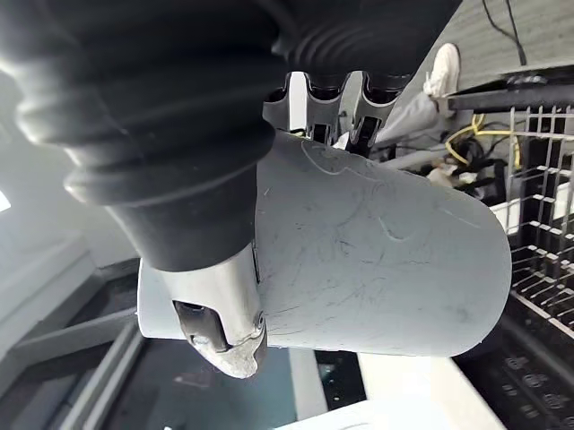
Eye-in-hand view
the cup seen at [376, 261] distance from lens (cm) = 10
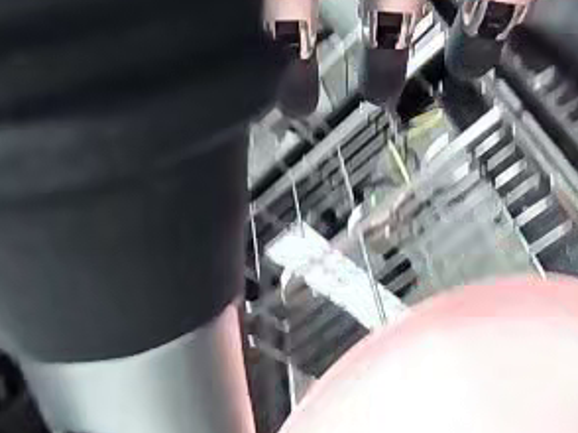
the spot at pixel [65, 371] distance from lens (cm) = 6
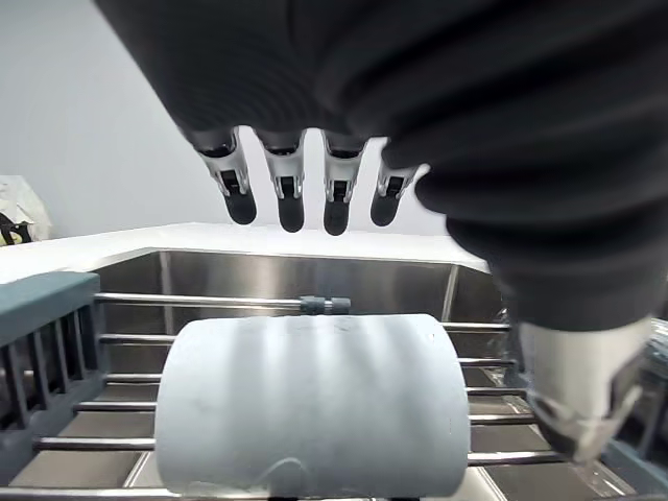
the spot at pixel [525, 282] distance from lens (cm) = 7
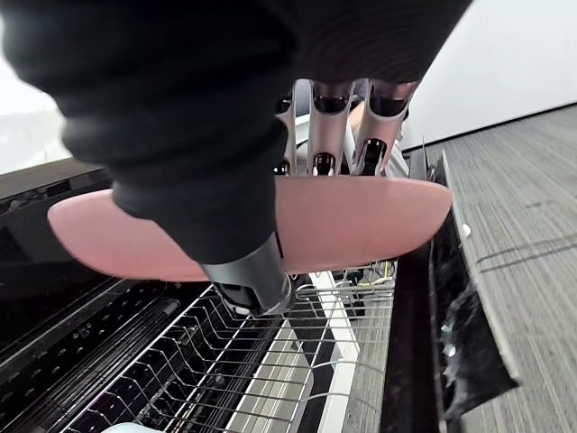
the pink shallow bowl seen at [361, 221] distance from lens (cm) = 11
